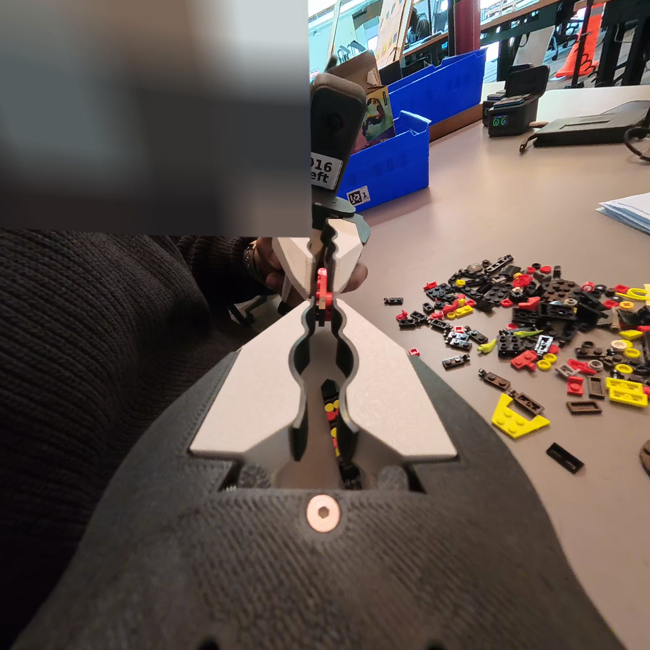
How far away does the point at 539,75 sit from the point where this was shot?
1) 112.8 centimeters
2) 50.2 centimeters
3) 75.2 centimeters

2

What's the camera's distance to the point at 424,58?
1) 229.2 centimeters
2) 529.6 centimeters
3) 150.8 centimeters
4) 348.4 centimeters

4

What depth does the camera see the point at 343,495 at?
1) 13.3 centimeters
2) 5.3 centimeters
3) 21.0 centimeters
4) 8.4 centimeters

2

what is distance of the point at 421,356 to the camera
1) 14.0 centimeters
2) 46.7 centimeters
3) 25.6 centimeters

3

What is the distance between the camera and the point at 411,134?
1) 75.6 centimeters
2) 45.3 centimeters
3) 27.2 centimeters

2

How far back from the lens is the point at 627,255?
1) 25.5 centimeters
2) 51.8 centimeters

1

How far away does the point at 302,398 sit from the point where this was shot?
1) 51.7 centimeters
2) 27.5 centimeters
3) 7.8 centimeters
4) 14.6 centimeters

3

